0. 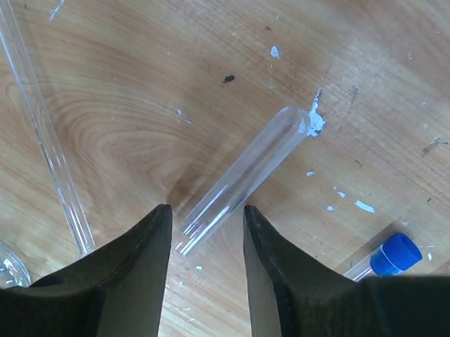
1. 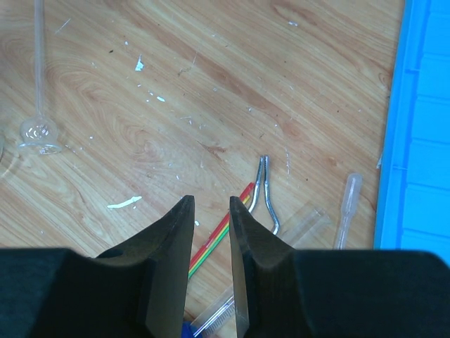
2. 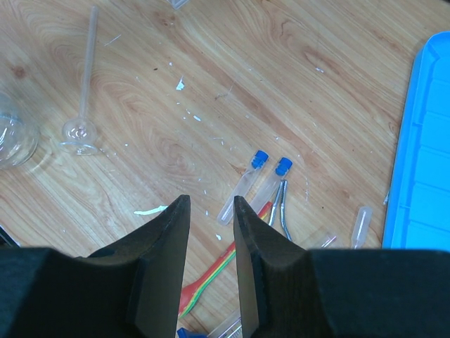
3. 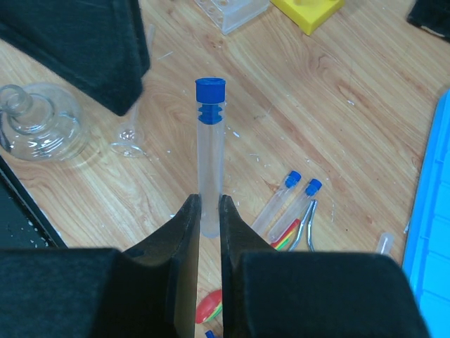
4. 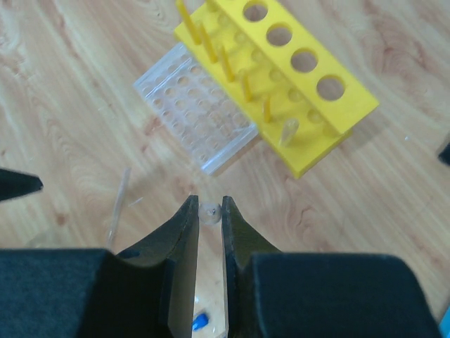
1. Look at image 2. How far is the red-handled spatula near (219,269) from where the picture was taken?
26.2cm
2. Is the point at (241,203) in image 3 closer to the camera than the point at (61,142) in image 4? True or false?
True
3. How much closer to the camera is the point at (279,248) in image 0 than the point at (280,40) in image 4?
22.7cm
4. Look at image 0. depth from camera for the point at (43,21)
12.3cm
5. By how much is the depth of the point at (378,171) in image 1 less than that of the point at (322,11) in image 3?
9.6cm
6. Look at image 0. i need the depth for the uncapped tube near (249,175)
14.2cm
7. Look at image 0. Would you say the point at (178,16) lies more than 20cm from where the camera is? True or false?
False
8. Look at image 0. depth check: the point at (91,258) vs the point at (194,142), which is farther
The point at (194,142)
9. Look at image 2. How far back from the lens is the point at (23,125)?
25.8cm
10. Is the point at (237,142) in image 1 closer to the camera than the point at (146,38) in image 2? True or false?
True
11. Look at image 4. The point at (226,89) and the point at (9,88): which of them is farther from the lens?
The point at (9,88)
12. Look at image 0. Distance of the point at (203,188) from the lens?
14.8cm
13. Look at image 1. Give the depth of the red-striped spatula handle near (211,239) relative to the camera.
25.3cm
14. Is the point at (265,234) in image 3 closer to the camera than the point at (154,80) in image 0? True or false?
False
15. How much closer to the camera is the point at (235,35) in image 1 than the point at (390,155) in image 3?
5.2cm
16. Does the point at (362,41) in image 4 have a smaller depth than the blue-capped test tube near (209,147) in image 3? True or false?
False
